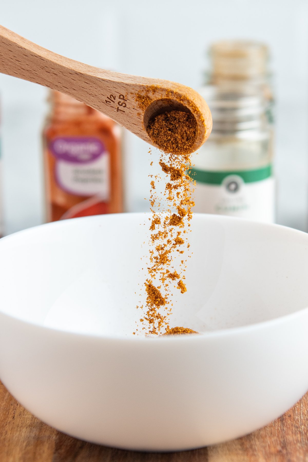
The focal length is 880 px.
The estimated distance from the glass spice jar at pixel (238, 136) to the spice jar with purple label at pixel (80, 160) is nine centimetres.
From the viewpoint of this photo, the glass spice jar at pixel (238, 136) is forty-eight centimetres away.
The z-distance from the camera to the spice jar with purple label at pixel (80, 160) is fifty centimetres.
